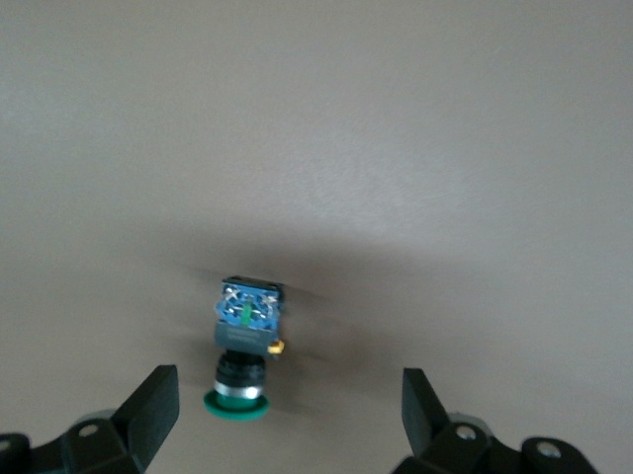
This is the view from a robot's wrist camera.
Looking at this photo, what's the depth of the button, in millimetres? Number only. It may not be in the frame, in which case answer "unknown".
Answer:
215
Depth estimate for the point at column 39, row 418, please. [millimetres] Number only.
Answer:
255
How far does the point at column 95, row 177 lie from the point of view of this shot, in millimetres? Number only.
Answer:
246
